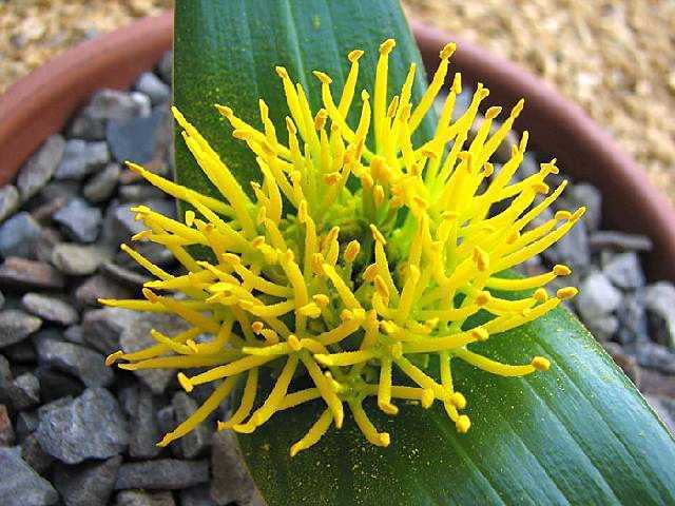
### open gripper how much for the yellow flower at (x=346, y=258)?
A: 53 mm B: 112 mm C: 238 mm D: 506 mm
A

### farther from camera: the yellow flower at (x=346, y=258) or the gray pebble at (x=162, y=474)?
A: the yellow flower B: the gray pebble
B

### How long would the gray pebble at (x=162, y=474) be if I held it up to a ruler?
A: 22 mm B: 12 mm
B

